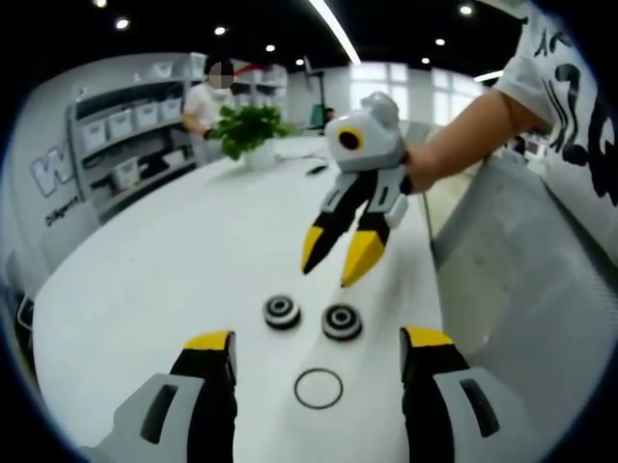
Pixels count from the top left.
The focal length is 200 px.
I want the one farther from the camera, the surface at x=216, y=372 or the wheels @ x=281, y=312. The wheels @ x=281, y=312 is the farther one.
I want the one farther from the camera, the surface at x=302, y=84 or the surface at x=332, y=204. The surface at x=302, y=84 is the farther one.
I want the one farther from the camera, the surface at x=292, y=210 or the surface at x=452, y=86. The surface at x=452, y=86 is the farther one.
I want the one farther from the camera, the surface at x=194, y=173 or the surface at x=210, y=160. The surface at x=210, y=160 is the farther one.
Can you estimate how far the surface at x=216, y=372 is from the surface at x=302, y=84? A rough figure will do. That's roughly 200 inches.
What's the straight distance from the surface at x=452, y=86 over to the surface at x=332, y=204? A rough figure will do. My estimate is 210 inches.
